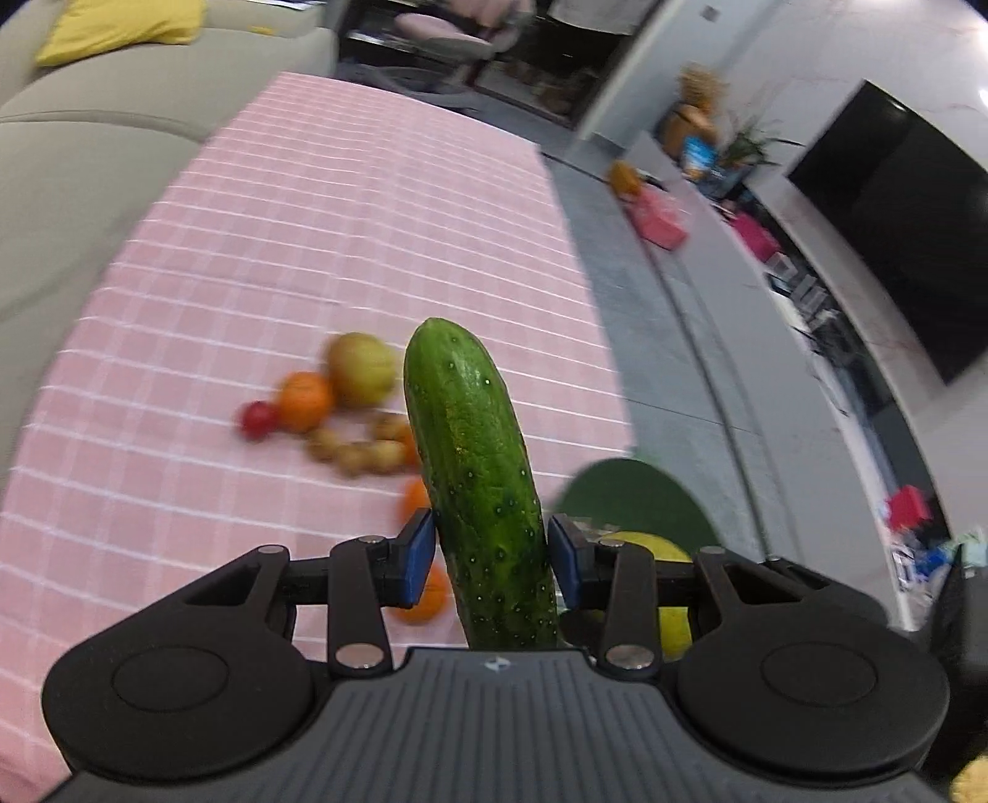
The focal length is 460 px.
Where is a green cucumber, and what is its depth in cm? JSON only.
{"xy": [477, 458], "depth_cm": 13.3}
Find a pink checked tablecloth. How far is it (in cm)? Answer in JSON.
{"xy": [310, 234], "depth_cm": 47.0}
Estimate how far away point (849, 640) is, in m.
0.051
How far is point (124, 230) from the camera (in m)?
0.364
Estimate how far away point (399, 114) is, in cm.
76.2
